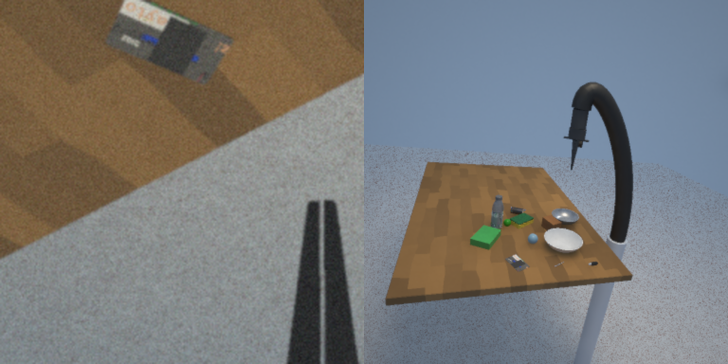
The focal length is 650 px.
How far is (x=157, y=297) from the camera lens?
8.191 feet

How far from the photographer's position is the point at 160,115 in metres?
0.575

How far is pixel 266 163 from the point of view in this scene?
1897 mm

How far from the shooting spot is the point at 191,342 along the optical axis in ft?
8.957
